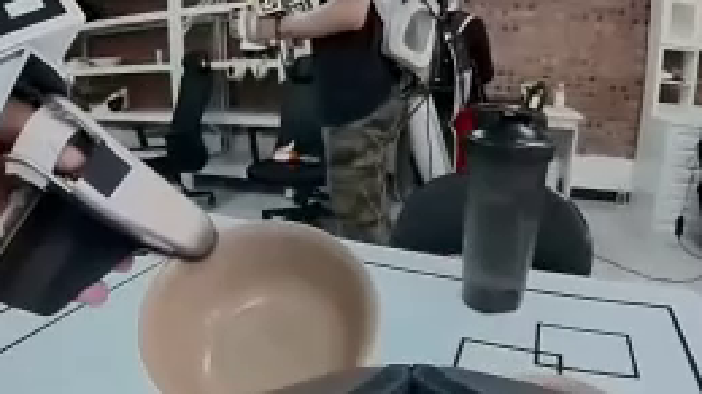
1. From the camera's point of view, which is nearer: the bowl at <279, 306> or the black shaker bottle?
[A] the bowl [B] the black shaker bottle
[A] the bowl
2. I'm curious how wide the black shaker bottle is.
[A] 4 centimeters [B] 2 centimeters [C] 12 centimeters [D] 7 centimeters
[D] 7 centimeters
